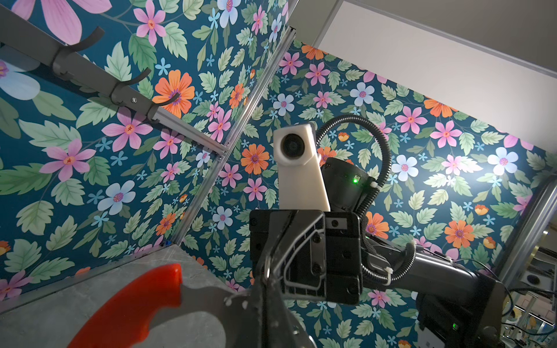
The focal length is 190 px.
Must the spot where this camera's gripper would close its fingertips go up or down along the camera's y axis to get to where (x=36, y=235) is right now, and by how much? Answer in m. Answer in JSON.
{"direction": "down", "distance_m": 0.047}

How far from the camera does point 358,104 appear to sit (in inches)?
29.65

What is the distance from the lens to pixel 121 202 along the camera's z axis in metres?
0.484

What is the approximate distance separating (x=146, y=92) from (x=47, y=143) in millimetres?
176

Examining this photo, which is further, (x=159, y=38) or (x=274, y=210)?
(x=159, y=38)

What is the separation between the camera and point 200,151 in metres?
0.677

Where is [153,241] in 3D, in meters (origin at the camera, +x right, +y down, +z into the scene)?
(-0.398, 0.214, 0.686)

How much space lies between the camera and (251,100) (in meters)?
0.794

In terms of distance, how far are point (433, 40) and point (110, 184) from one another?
3.870ft

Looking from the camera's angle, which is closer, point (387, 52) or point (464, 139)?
point (464, 139)

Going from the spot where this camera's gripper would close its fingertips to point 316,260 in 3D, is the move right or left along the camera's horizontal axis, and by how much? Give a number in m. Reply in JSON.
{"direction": "right", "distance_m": 0.041}

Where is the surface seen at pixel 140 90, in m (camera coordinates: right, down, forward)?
(-0.249, -0.159, 0.385)

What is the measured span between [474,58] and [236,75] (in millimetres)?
895

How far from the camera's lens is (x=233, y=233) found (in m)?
0.792

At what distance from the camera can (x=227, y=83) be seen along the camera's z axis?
0.615m

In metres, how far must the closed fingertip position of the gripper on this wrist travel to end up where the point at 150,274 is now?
0.063

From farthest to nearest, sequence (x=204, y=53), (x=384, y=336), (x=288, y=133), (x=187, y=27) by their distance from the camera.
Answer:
(x=384, y=336) > (x=204, y=53) > (x=187, y=27) > (x=288, y=133)

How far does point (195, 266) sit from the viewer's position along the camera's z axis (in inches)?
27.87

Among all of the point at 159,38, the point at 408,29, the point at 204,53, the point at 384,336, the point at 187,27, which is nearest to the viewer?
the point at 159,38

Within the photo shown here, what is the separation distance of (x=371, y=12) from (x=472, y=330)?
1.027m

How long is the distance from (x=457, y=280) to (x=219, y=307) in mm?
372

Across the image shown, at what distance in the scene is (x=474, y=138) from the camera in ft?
2.231

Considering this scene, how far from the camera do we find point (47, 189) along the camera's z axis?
0.330 m

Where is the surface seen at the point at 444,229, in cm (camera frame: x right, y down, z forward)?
(61.6, 17.4, 67.3)

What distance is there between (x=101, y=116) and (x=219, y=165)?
1.535 feet

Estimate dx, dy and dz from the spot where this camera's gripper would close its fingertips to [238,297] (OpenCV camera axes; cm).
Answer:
(-1.4, 0.9, 0.9)

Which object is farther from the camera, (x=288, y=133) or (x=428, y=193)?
(x=428, y=193)
